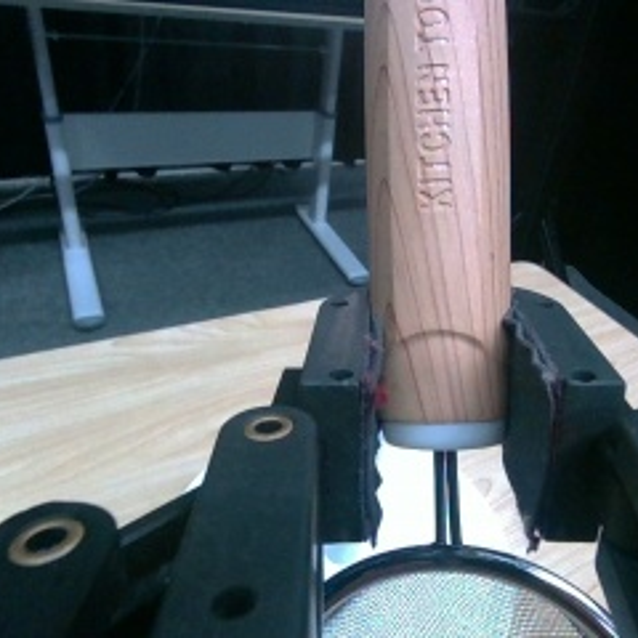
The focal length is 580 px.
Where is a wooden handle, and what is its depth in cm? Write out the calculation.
Location: (434, 38)
Opposite edges: (371, 225), (509, 223)
Apparent size = √((509 - 371)² + (225 - 223)²) = 138 px
True size ≈ 2.3 cm
Depth = focal length · true size / apparent size = 580 · 2.3 / 138 = 9.7 cm
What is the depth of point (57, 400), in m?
0.416
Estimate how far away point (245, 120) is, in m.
1.610
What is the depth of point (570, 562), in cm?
37.5
